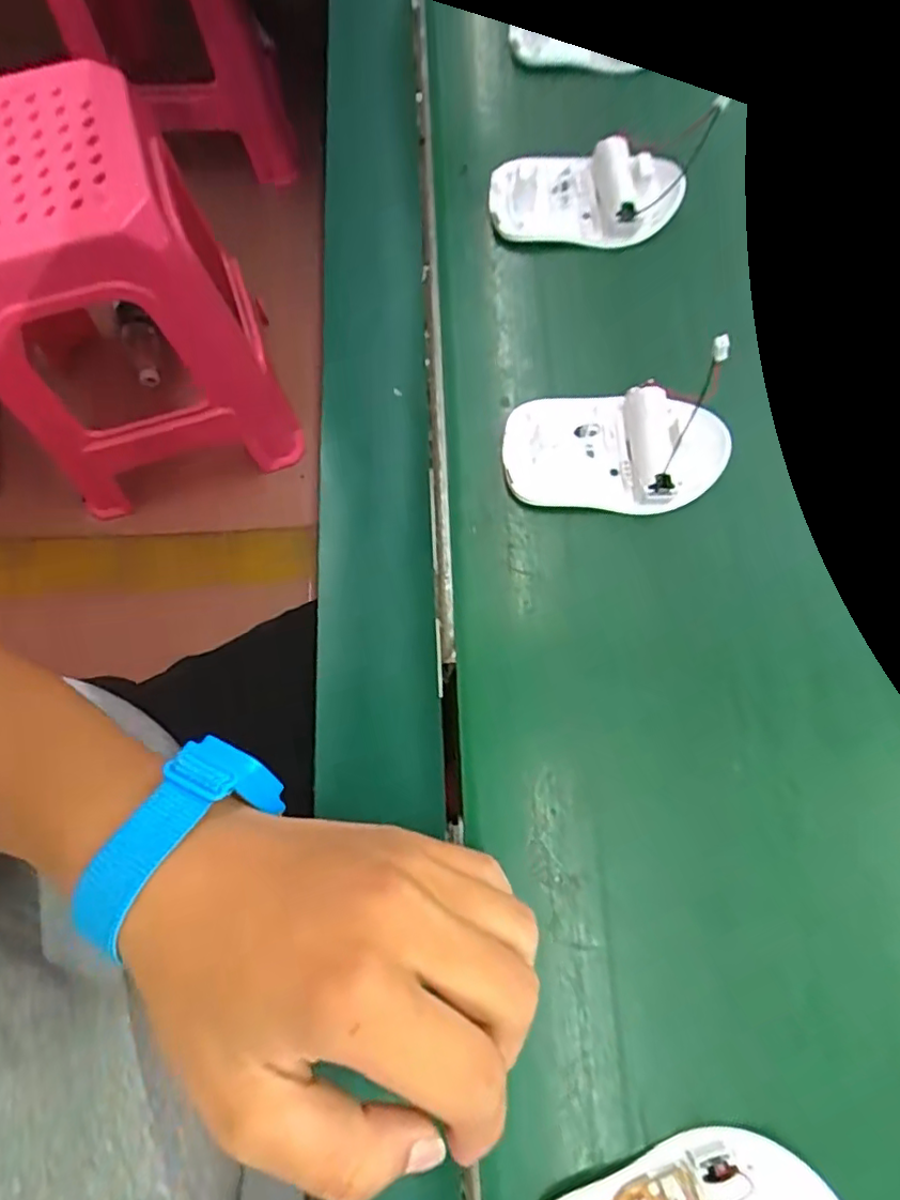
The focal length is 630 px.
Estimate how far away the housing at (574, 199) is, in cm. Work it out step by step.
Opposite edges: (490, 222), (685, 175)
Actual size: about 10.5 cm
Size in pixels = sqrt((685 - 490)^2 + (222 - 175)^2) = 201 px
Distance = focal length * actual size / size in pixels = 630 * 10.5 / 201 = 32.9 cm
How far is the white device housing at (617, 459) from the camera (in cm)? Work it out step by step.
Opposite edges: (502, 470), (731, 439)
Actual size: about 10.3 cm
Size in pixels = sqrt((731 - 502)^2 + (470 - 439)^2) = 231 px
Distance = focal length * actual size / size in pixels = 630 * 10.3 / 231 = 28.1 cm
